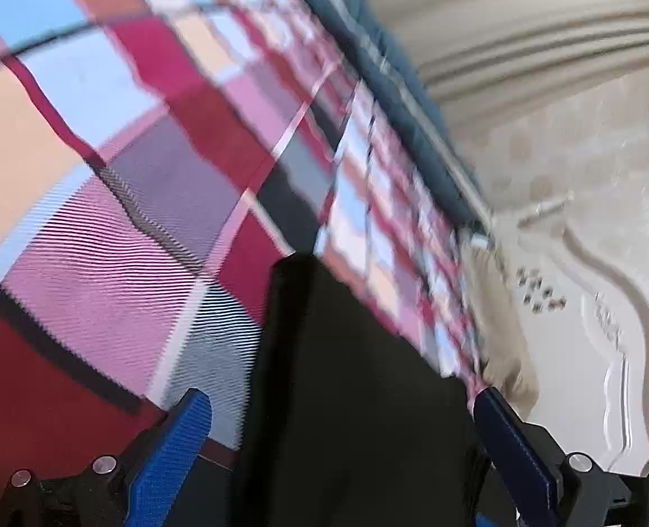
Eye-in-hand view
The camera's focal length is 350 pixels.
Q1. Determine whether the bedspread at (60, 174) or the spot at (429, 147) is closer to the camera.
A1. the bedspread at (60, 174)

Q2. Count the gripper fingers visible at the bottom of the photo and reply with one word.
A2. Two

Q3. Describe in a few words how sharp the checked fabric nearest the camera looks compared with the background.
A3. Fabric fairly sharp, background softer

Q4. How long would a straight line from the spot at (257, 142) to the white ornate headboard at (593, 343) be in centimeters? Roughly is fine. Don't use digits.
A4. one hundred twenty centimetres

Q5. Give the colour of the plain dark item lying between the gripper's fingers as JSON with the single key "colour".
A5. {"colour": "black"}

